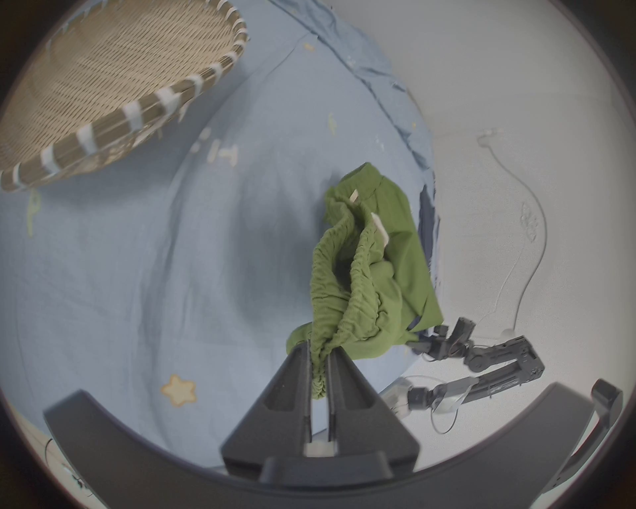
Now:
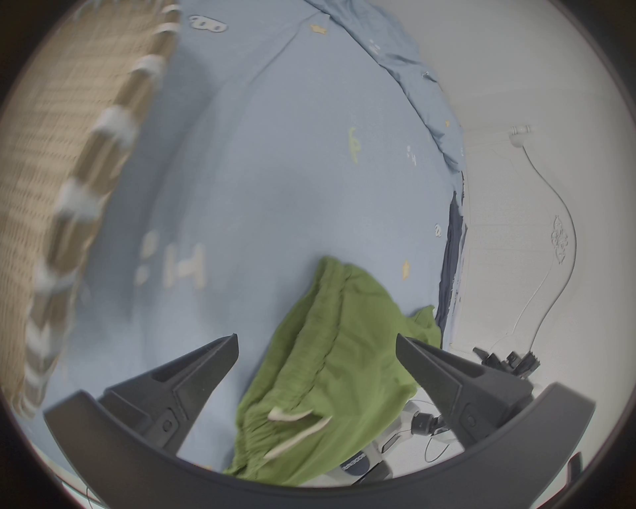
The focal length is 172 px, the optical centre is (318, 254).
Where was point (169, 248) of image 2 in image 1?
[217, 140]
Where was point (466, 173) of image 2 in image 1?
[437, 172]
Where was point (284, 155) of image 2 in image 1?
[287, 116]
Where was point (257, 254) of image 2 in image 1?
[269, 162]
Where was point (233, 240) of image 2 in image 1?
[256, 149]
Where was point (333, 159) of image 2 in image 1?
[318, 127]
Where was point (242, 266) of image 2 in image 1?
[259, 165]
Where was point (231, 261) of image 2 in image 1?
[253, 160]
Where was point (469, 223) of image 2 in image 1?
[442, 215]
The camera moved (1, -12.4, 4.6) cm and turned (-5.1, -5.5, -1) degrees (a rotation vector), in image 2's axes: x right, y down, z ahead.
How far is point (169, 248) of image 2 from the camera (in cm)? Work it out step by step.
In image 1: (217, 140)
Lens distortion: too large to triangulate
Depth ≈ 8.9 cm
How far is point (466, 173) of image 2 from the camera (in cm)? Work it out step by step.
In image 1: (437, 172)
Lens distortion: too large to triangulate
Depth ≈ 78.3 cm
